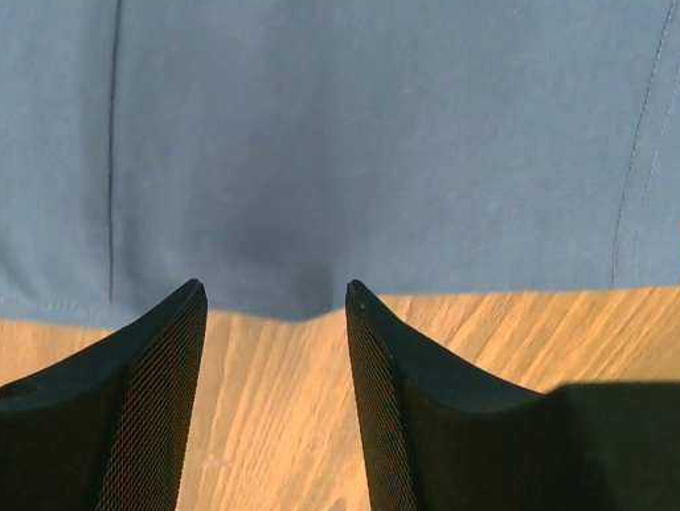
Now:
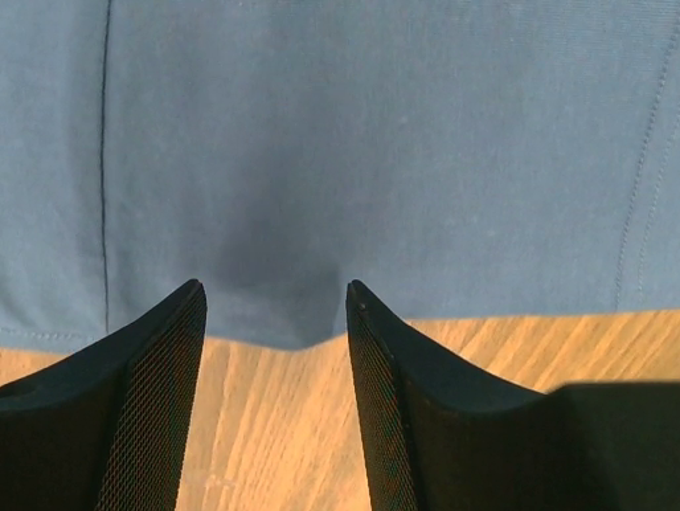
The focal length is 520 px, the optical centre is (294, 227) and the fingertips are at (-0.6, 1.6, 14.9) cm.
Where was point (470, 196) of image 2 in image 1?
[470, 168]
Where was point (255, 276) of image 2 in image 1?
[258, 247]
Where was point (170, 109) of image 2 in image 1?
[179, 76]
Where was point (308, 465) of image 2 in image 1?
[306, 445]
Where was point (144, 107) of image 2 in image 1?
[154, 73]
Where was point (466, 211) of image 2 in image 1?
[467, 183]
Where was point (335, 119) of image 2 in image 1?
[341, 89]
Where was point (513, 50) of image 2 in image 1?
[516, 23]
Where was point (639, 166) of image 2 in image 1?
[635, 140]
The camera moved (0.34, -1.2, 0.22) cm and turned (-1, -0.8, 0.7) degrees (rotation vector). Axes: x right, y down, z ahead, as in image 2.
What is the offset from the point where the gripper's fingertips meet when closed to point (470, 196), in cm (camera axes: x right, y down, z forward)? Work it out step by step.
Match in image 1: (470, 168)
Lens distortion: small
Without the rotation = (470, 168) rotated by (1, 0.8, -0.7) degrees = (478, 156)
Parallax in y = 156 - 196 = -40 px
Pixels from centre = 156 - 227 = -71 px
Depth = (focal length * move down - pixels from centre * move ahead) / parallax = (520 * (-1.2) - (-71) * 0.22) / (-40) = (-624 - (-15.62)) / (-40) = -608.38 / (-40) = 15.2 cm
Right of the camera = (x - centre x) * depth / focal length = (470 - 294) * 15.2 / 520 = 5.1 cm
Down from the camera = (y - centre y) * depth / focal length = (196 - 227) * 15.2 / 520 = -0.9 cm
Offset = (right, down, depth) - fingertips = (5.1, -0.9, 15.2) - (-0.6, 1.6, 14.9) = (5.7, -2.5, 0.3) cm
Between the fingers? no
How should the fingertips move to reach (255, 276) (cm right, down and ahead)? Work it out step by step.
Match in image 1: (258, 247)
Lens distortion: small
Without the rotation = (258, 247) rotated by (1, 0.8, -0.7) degrees = (265, 238)
Parallax in y = 238 - 276 = -38 px
Pixels from centre = 238 - 227 = 11 px
Depth = (focal length * move down - pixels from centre * move ahead) / parallax = (520 * (-1.2) - 11 * 0.22) / (-38) = (-624 - 2.42) / (-38) = -626.42 / (-38) = 16.5 cm
Right of the camera = (x - centre x) * depth / focal length = (255 - 294) * 16.5 / 520 = -1.2 cm
Down from the camera = (y - centre y) * depth / focal length = (276 - 227) * 16.5 / 520 = 1.6 cm
Offset = (right, down, depth) - fingertips = (-1.2, 1.6, 16.5) - (-0.6, 1.6, 14.9) = (-0.6, 0.0, 1.6) cm
Between the fingers? maybe
